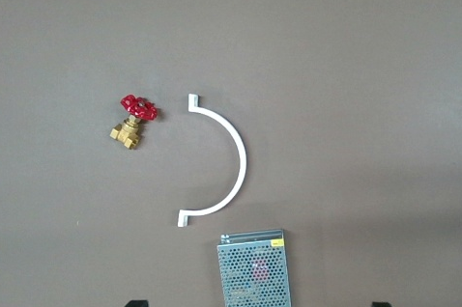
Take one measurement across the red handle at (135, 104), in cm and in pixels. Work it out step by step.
Physical span ≈ 4.9 cm
Edge pixels: (123, 99), (156, 115)
Span in the image = √((156 − 123)² + (115 − 99)²) = 37 px
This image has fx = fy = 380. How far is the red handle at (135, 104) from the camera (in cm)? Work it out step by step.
Depth = focal length × physical span ÷ span in the image = 380 × 4.9 ÷ 37 = 50.3 cm
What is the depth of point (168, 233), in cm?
58.5
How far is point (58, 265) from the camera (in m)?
0.592
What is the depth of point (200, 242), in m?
0.587
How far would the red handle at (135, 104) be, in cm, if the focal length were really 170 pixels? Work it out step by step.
Depth = focal length × physical span ÷ span in the image = 170 × 4.9 ÷ 37 = 22.5 cm
